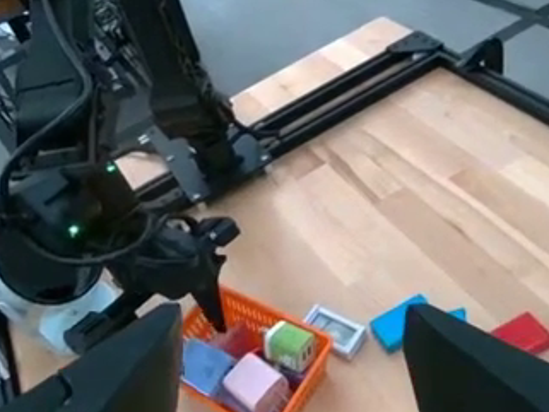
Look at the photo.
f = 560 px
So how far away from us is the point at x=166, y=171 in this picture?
The distance between the lens and the point at x=166, y=171 is 81.1 cm.
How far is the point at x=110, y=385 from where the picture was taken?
The distance between the lens and the point at x=110, y=385 is 6.9 cm.
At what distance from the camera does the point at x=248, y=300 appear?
The point at x=248, y=300 appears at a camera distance of 57.0 cm.
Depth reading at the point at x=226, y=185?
The point at x=226, y=185 appears at a camera distance of 76.1 cm.
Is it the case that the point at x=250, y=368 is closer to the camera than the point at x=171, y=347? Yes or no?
No.
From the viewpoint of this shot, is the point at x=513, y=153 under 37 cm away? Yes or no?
No.
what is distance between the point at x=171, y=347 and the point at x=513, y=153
A string stretched from the point at x=171, y=347 to the point at x=513, y=153 would measure 68.4 cm.
